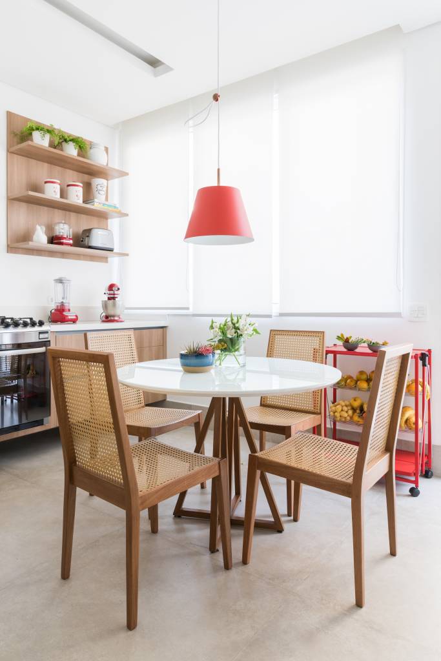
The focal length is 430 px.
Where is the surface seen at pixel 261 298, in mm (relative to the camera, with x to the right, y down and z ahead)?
(327, -257, 3461)

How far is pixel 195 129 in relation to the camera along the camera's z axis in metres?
3.84

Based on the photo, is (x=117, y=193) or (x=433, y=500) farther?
(x=117, y=193)

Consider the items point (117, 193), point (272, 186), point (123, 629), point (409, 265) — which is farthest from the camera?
point (117, 193)

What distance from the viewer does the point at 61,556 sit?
1854 mm

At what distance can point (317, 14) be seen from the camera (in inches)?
103

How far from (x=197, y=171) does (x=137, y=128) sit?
93 centimetres

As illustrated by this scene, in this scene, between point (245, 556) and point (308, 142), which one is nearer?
point (245, 556)

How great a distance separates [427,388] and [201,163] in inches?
103

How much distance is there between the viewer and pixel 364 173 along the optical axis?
2.97 meters

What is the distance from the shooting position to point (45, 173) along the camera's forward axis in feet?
12.2

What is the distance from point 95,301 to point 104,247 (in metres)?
0.57

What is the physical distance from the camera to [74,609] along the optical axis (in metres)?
1.50

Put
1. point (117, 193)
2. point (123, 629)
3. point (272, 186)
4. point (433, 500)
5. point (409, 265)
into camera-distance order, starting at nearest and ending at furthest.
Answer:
point (123, 629), point (433, 500), point (409, 265), point (272, 186), point (117, 193)

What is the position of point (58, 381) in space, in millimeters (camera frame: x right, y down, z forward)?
(-594, 188, 1579)

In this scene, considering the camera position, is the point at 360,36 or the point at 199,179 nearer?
the point at 360,36

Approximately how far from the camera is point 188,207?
3.91 meters

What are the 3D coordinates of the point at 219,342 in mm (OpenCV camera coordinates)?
(-6, 58, 2086)

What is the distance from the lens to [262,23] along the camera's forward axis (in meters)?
2.70

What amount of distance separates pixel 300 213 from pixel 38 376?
2.27m

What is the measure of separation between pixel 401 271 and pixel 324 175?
0.91 m

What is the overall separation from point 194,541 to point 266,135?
2.92 meters

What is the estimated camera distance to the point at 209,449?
10.5ft
